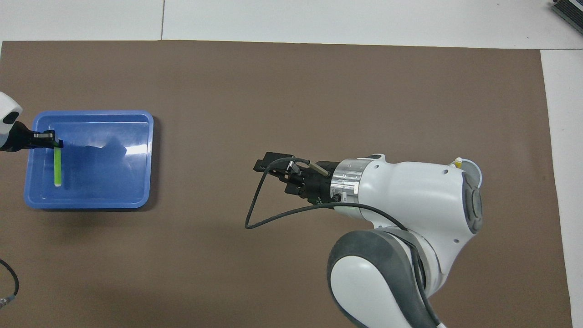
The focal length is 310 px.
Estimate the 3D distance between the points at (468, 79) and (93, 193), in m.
1.12
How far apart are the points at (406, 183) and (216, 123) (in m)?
0.64
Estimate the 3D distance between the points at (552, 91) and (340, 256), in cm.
97.7
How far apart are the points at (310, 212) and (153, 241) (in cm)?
43.2
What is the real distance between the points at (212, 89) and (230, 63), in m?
0.10
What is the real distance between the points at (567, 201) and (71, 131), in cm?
141.8
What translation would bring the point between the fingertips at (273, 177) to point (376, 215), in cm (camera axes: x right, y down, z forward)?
14.8, 4.3, -18.5
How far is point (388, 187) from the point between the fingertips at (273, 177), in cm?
26.1
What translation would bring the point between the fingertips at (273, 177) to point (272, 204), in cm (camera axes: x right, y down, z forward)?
-1.8, 8.5, 26.1
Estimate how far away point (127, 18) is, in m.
0.94
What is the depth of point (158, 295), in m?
0.82
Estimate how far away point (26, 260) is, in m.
0.83
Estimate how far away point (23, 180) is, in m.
0.85
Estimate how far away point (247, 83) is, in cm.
92.1
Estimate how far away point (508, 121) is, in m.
0.90
